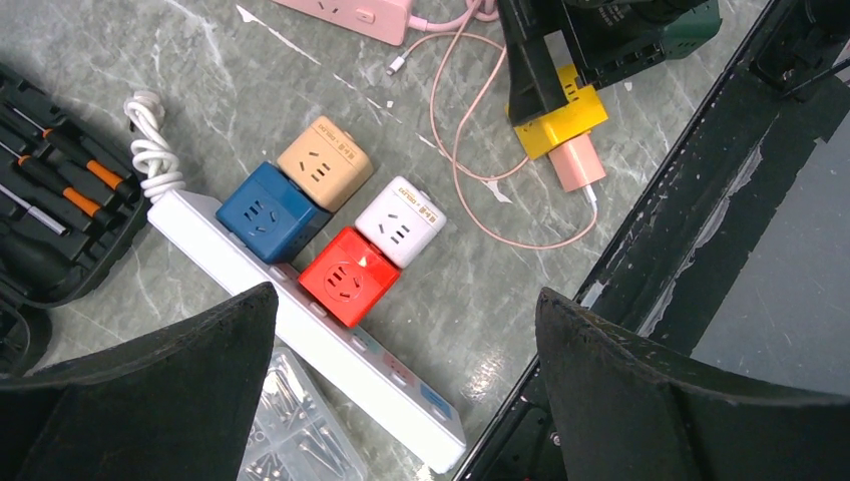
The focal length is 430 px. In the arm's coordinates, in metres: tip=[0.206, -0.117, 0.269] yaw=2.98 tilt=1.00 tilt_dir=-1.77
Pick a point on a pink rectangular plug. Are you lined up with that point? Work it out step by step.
Pink rectangular plug: pixel (573, 157)
Where the gripper would land, going straight down: (401, 292)
Error right in the image ≈ 0.148 m
Error up in the image ≈ 0.118 m
Image right, in the arm's axes = (cos(yaw), sin(yaw)) = (cos(2.98), sin(2.98)) = (-0.987, 0.161)
Image up, in the arm's axes = (-sin(yaw), cos(yaw)) = (-0.161, -0.987)
Move = error right × image right + error up × image up = 0.148 × (-0.987, 0.161) + 0.118 × (-0.161, -0.987) = (-0.165, -0.093) m
New position = tip + move = (0.206, -0.117) + (-0.165, -0.093) = (0.041, -0.210) m
Distance to move = √((-0.165)² + (-0.093)²) = 0.189 m
Lined up (within 0.02 m)? 0.189 ≥ 0.02, so no
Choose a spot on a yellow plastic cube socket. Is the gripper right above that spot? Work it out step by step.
Yellow plastic cube socket: pixel (576, 117)
Where the gripper would land, going straight down: (401, 292)
Error right in the image ≈ 0.145 m
Error up in the image ≈ 0.149 m
Image right, in the arm's axes = (cos(yaw), sin(yaw)) = (cos(2.98), sin(2.98)) = (-0.987, 0.161)
Image up, in the arm's axes = (-sin(yaw), cos(yaw)) = (-0.161, -0.987)
Move = error right × image right + error up × image up = 0.145 × (-0.987, 0.161) + 0.149 × (-0.161, -0.987) = (-0.167, -0.124) m
New position = tip + move = (0.206, -0.117) + (-0.167, -0.124) = (0.039, -0.241) m
Distance to move = √((-0.167)² + (-0.124)²) = 0.208 m
Lined up (within 0.02 m)? 0.208 ≥ 0.02, so no
